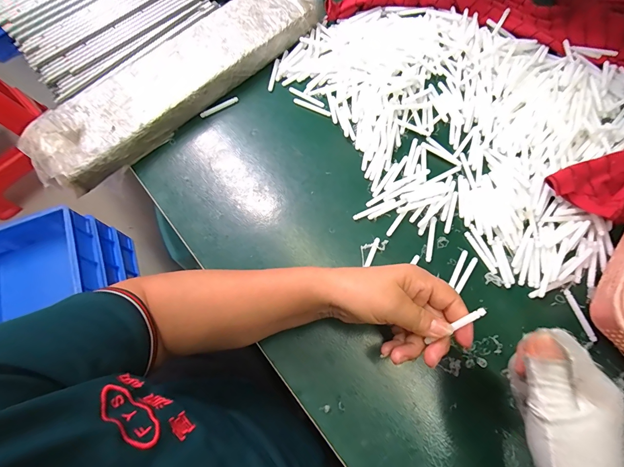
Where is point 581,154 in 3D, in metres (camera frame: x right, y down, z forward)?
(0.357, -0.104, 0.409)

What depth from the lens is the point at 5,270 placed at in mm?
980

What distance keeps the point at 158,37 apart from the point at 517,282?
1.940 feet

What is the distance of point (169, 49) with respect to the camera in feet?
1.557

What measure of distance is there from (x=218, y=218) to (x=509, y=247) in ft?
1.188

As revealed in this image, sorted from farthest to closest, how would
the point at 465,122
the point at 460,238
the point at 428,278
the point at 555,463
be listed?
the point at 465,122 > the point at 460,238 > the point at 428,278 > the point at 555,463

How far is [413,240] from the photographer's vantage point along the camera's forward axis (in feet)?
1.276

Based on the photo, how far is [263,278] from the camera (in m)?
0.320

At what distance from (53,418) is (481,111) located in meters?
0.537

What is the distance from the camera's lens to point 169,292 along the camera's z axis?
317mm

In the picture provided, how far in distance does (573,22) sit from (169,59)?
0.603 meters

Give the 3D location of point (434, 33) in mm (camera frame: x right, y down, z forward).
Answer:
(190, -305, 491)

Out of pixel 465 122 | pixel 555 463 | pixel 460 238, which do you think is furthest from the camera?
pixel 465 122

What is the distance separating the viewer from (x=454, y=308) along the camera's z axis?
11.02 inches

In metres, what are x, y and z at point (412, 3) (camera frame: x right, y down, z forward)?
(0.162, -0.366, 0.514)

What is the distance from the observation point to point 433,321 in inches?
10.94

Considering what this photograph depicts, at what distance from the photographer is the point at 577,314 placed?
1.127 ft

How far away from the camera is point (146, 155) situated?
0.458m

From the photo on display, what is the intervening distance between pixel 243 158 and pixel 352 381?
31.8 cm

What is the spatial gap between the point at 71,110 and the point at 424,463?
58.9 centimetres

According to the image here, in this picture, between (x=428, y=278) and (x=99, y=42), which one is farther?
(x=99, y=42)

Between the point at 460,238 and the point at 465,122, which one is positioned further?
the point at 465,122
